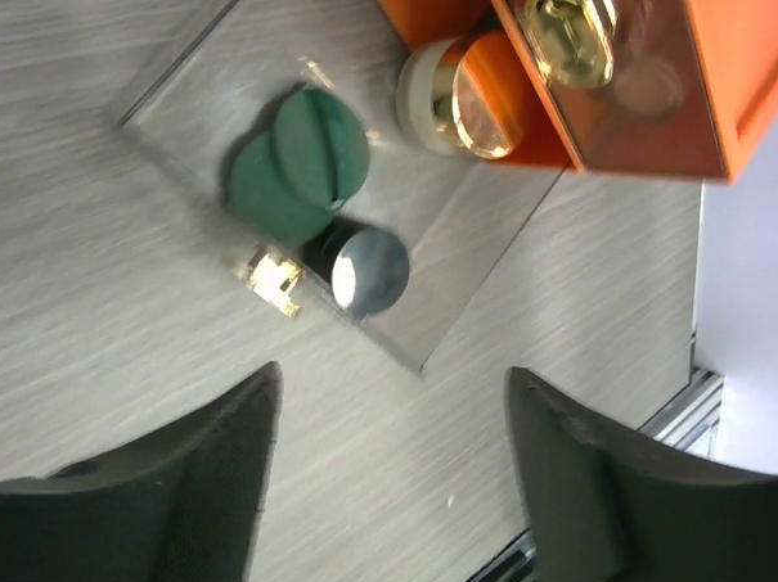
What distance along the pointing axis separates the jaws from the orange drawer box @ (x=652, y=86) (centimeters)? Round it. Close to 10 centimeters.
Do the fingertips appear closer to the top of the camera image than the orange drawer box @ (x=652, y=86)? No.
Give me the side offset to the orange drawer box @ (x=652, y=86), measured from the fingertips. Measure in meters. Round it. That's 0.10 meters to the right.
